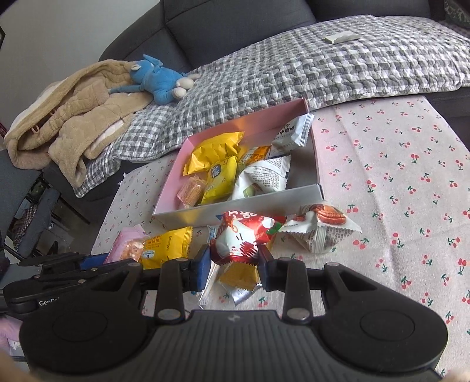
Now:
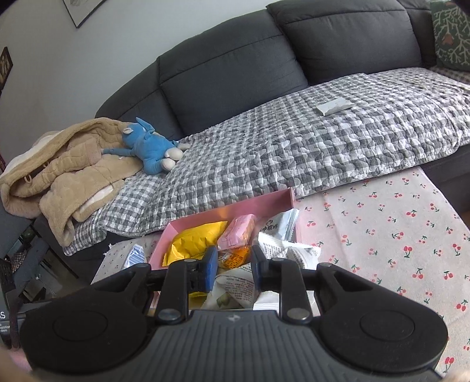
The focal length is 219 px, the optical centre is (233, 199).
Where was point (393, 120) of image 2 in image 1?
[398, 52]
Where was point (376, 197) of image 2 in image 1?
[383, 113]
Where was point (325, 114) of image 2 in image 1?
[333, 42]
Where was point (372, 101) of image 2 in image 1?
[378, 36]
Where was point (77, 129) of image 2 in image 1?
[83, 73]
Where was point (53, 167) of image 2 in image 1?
[60, 113]
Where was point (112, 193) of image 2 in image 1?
[123, 127]
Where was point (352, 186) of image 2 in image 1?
[361, 103]
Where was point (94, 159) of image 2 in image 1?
[102, 99]
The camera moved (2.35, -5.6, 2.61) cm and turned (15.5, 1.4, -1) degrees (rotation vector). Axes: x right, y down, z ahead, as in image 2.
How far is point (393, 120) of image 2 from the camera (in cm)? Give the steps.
Same point in image 1: (398, 52)
Lens distortion: too large to triangulate
Depth by eye ≈ 30.9 cm
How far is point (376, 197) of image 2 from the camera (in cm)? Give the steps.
Same point in image 1: (383, 113)
Lens distortion: too large to triangulate
Depth by eye ≈ 29.3 cm
